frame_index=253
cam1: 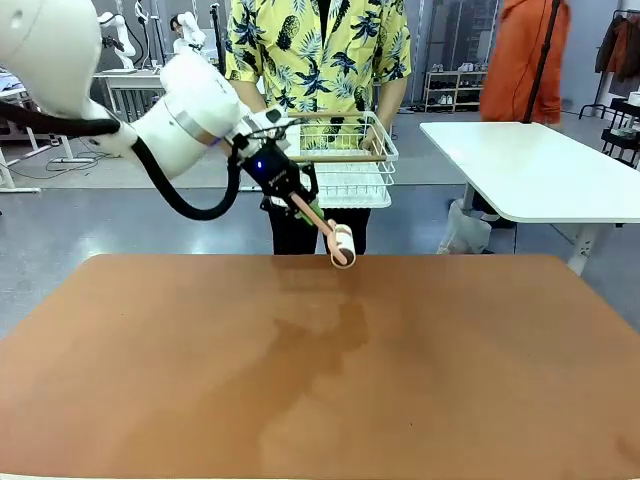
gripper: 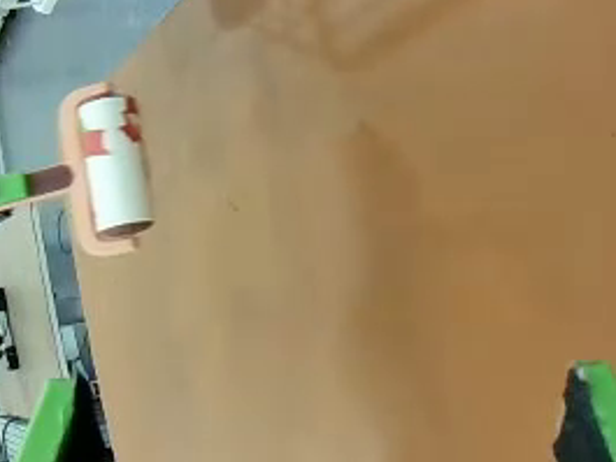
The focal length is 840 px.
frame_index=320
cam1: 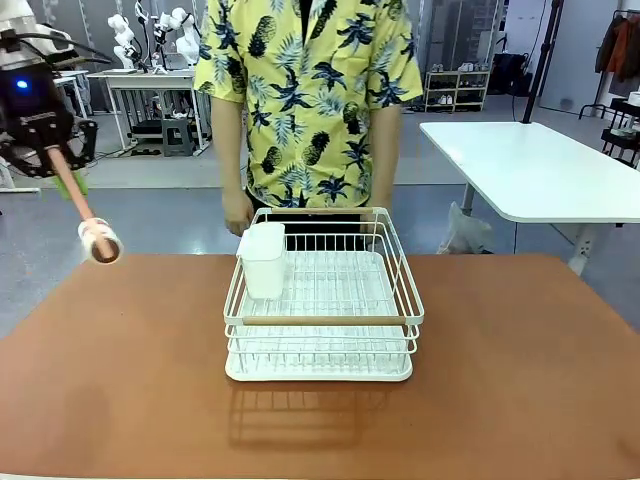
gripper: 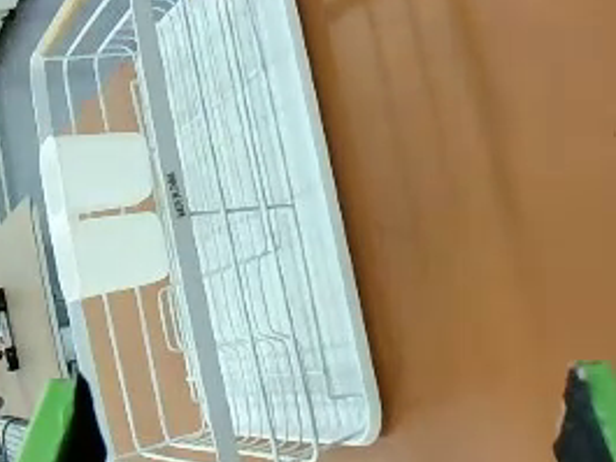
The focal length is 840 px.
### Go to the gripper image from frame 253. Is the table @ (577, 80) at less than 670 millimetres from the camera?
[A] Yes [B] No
A

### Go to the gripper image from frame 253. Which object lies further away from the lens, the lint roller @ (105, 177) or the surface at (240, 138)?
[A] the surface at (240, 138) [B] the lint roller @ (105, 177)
A

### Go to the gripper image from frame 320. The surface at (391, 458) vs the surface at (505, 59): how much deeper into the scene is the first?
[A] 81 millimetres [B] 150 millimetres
B

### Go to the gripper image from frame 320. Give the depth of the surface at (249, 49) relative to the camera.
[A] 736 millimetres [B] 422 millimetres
A

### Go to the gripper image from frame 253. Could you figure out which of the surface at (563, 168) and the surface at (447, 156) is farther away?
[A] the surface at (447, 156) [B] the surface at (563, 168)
A

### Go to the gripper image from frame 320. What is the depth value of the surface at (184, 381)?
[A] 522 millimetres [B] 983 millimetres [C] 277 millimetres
B

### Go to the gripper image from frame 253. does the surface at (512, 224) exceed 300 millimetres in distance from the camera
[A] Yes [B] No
A

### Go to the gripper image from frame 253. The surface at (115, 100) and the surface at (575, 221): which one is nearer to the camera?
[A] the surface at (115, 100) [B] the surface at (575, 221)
B

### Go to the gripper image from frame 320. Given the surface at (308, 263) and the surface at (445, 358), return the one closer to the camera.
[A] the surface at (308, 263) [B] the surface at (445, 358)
B

